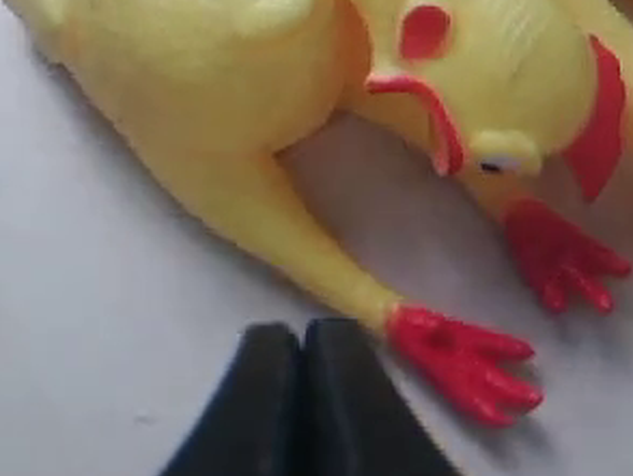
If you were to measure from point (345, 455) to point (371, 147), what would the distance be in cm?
25.7

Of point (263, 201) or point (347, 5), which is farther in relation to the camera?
point (263, 201)

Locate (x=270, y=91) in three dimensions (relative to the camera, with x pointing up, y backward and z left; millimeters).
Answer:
(40, -288, 13)

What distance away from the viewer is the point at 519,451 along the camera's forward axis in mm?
314

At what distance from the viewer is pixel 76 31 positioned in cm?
30.2

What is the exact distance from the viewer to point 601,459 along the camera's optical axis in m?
0.314

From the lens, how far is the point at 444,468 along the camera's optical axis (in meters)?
0.089

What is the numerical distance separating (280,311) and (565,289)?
0.279ft

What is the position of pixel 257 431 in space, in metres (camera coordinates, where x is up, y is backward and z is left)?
(-0.016, -0.093, 0.005)

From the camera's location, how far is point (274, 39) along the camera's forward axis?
0.275 meters

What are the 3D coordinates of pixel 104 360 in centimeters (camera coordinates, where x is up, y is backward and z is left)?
(-3.6, -32.0, 6.3)

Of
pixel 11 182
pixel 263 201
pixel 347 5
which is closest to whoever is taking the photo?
pixel 347 5

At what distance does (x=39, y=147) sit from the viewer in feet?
1.122

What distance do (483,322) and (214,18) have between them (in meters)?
0.124

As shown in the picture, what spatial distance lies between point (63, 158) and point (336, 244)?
9.4 cm

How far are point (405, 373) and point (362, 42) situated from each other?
0.323ft

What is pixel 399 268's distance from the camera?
1.083 feet

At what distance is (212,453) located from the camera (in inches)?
3.55

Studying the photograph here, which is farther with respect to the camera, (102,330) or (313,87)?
(102,330)

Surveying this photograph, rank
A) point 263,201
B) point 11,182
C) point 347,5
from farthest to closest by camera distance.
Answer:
point 11,182 > point 263,201 > point 347,5

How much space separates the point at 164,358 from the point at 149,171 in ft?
0.183

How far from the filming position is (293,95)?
29.4 cm

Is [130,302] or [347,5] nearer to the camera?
[347,5]
